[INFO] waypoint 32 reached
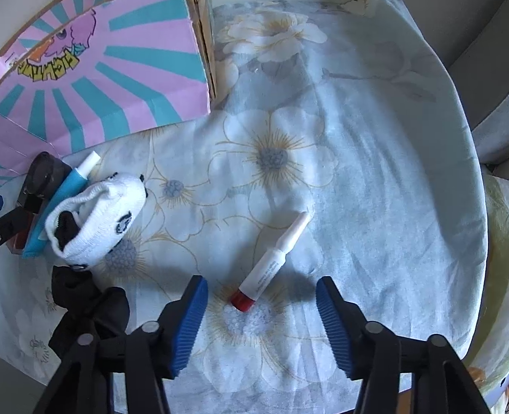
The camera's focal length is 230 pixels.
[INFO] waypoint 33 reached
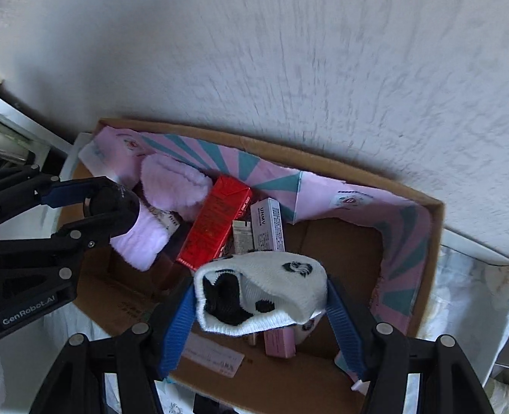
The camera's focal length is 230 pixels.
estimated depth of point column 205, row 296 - 10.5cm
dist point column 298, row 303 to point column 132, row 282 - 27.8cm
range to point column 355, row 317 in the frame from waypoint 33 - 7.6cm
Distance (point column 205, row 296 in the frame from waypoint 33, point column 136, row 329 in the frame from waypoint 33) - 4.1cm
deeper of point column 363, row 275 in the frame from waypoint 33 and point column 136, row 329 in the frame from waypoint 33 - point column 363, row 275 in the frame from waypoint 33
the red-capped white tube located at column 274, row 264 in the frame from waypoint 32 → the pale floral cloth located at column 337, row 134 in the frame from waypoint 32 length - 9.2cm
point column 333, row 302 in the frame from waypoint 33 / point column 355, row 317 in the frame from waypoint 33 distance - 2.0cm
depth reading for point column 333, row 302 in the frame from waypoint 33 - 9.6cm
